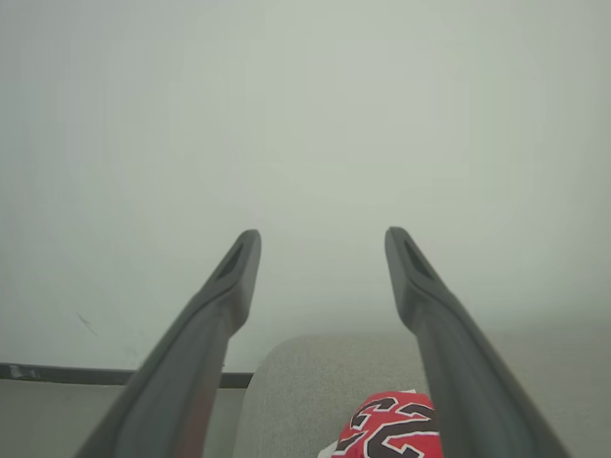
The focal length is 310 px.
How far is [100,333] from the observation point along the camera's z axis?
2.477ft

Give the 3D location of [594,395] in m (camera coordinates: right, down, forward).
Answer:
(0.375, 0.216, 0.375)

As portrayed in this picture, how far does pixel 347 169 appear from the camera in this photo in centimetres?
63.6

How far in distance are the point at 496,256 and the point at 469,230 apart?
9.8 centimetres

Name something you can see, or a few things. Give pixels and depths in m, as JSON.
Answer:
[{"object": "jersey", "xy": [389, 430], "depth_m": 0.219}]

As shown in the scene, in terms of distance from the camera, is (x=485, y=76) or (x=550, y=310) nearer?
(x=485, y=76)

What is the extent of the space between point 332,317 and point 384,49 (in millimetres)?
565

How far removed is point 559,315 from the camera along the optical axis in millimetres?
758

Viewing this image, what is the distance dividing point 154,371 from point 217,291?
0.084 ft

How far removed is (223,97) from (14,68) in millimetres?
385

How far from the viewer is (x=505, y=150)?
622 millimetres

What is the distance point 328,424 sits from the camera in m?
0.33

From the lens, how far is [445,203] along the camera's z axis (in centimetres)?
65.9

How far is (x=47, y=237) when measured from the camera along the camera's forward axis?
26.58 inches

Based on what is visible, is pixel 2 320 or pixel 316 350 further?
pixel 2 320

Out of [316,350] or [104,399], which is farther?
[104,399]

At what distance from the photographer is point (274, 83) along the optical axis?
0.58 meters

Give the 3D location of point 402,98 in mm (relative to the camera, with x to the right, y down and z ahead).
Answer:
(178, -237, 591)
